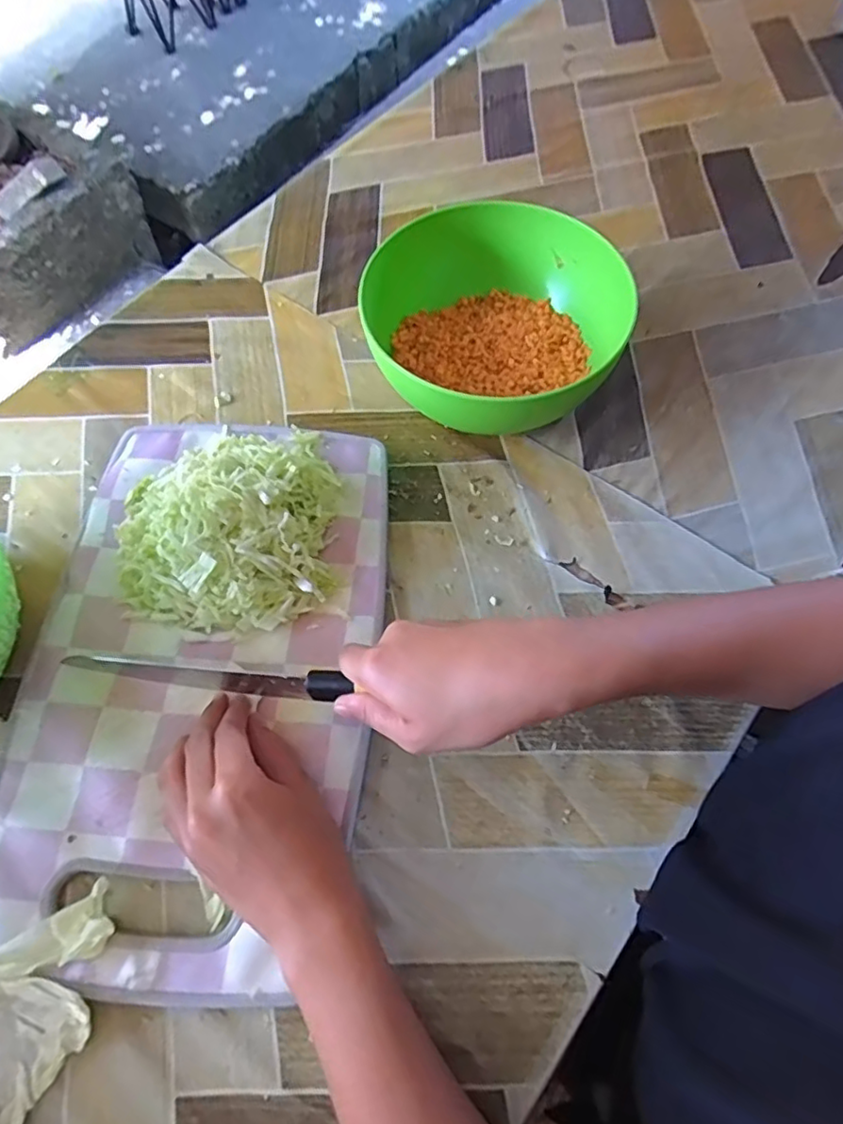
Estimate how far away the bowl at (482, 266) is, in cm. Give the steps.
Opposite edges: (358, 310), (639, 310)
Real span ≈ 20.8 cm
Apparent span = 639 − 358 = 281 px
Focal length ≈ 610 px
Depth = focal length × real span ÷ apparent span = 610 × 20.8 ÷ 281 = 45.2 cm
